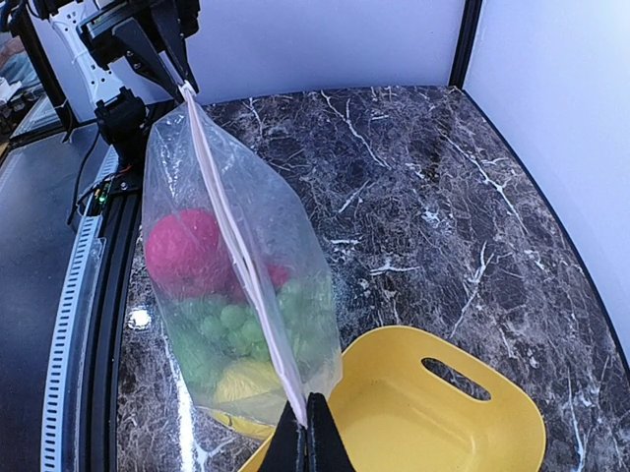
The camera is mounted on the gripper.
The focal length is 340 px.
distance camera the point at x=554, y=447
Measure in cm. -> 27.9 cm
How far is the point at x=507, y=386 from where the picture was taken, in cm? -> 23.9 cm
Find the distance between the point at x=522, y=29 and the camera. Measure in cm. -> 48.6 cm
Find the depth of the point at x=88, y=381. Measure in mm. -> 354 mm
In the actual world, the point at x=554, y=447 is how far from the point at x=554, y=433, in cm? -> 1.9 cm
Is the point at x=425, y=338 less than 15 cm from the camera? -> no
